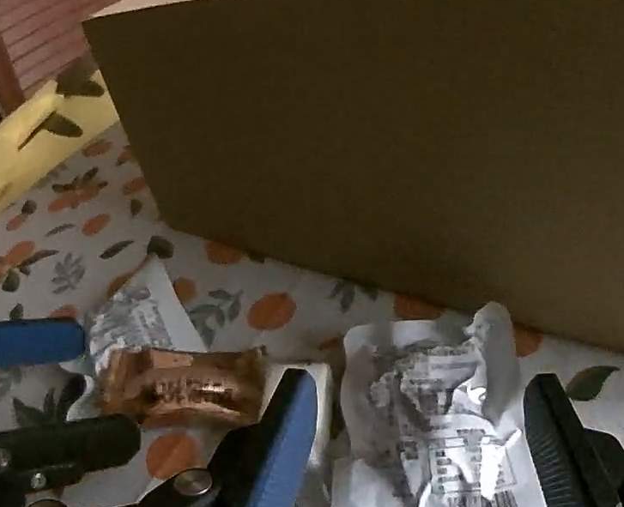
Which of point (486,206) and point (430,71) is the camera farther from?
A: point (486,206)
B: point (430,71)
A
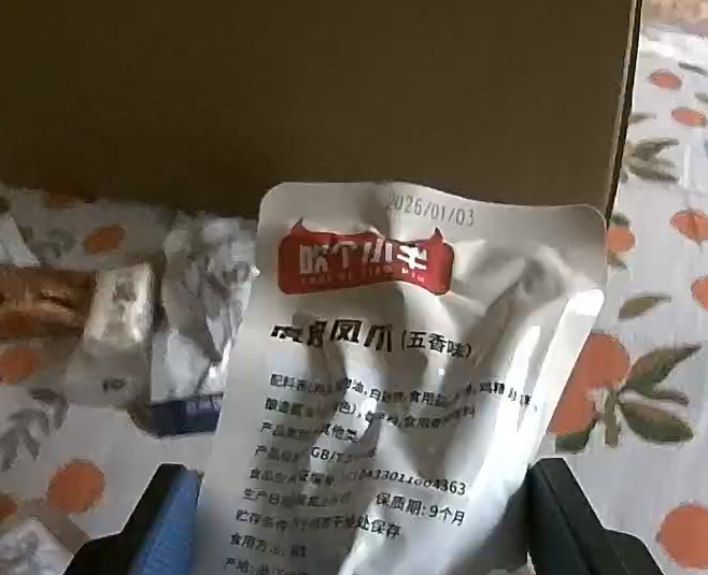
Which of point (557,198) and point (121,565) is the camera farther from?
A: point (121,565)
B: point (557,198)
B
